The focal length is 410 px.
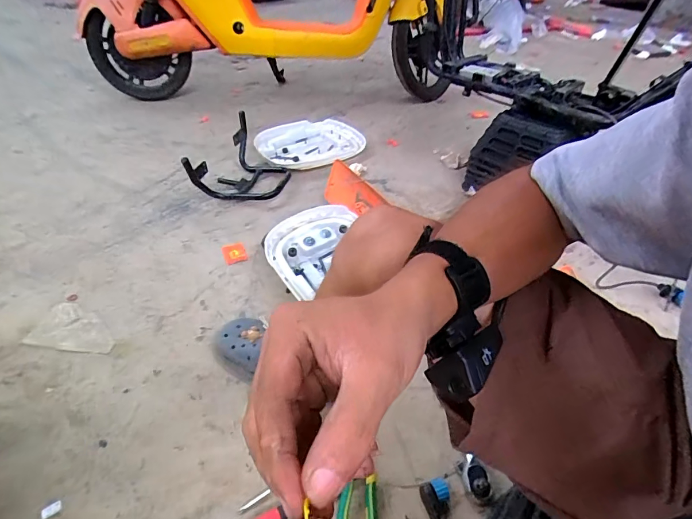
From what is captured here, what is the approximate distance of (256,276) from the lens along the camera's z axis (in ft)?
3.049

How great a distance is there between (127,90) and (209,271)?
113.8cm

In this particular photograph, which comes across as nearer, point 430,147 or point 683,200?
point 683,200

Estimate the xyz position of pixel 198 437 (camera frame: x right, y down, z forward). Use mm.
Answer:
(-239, 287, 652)

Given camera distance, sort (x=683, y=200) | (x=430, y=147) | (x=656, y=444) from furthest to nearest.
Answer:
1. (x=430, y=147)
2. (x=656, y=444)
3. (x=683, y=200)

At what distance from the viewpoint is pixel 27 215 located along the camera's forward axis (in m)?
1.027

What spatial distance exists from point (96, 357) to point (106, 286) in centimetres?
18.7

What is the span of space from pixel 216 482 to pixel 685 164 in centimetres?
66.3

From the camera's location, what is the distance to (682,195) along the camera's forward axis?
245 millimetres

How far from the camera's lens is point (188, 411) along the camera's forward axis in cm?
68.4

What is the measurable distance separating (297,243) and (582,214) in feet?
2.275

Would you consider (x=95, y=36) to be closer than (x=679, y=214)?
No

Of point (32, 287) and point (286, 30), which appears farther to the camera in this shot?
point (286, 30)

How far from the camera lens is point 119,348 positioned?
0.768m

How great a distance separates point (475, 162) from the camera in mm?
1128

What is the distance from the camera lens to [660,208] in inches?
10.06

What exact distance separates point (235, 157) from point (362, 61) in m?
1.132

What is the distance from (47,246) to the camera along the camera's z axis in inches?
38.23

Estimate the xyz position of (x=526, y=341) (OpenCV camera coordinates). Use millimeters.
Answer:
(147, 67, 336)

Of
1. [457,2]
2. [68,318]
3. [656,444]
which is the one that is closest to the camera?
[656,444]

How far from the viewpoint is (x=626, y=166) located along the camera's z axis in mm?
270

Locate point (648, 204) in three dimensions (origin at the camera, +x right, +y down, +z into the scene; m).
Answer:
(0.188, -0.035, 0.260)

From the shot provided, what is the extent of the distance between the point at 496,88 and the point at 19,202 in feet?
4.233
